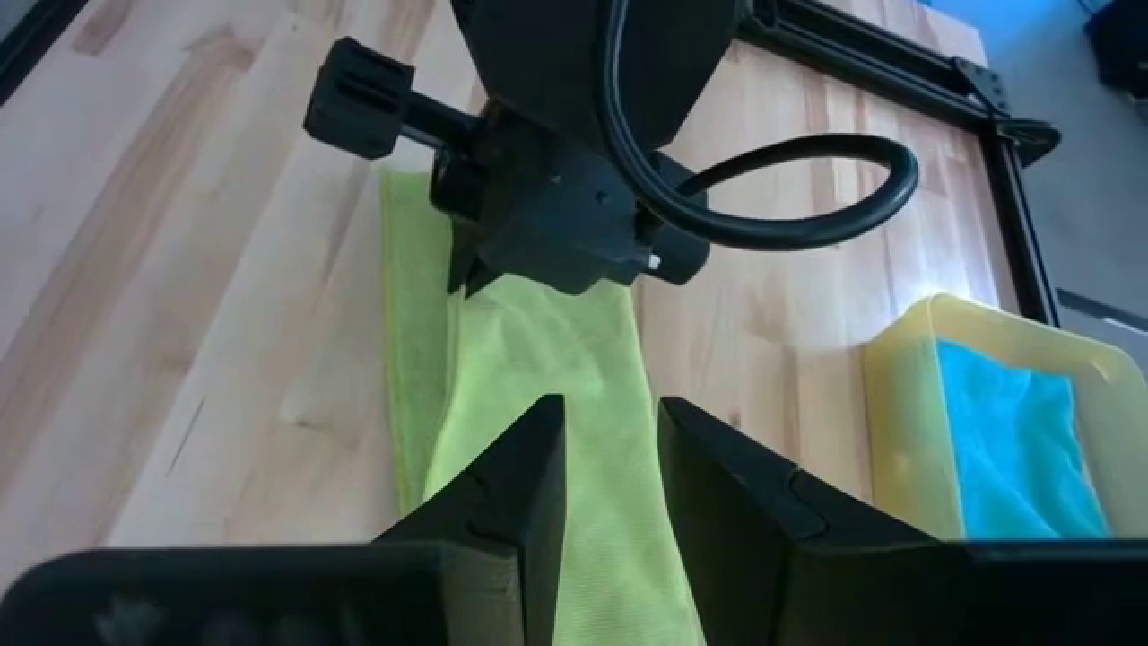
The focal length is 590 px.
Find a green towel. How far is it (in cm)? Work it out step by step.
Location: (488, 350)
Edge pixels: (394, 439), (645, 387)
Size in the image = √((645 - 394)² + (439 - 387)²) = 256 px
Actual size ≈ 14.9 cm
Distance = focal length · actual size / size in the image = 590 · 14.9 / 256 = 34.3 cm
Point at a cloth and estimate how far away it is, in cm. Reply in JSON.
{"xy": [1023, 476], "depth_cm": 38.8}
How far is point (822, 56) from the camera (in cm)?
54.2
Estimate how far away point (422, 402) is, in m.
0.315
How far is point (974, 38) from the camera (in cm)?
67.2
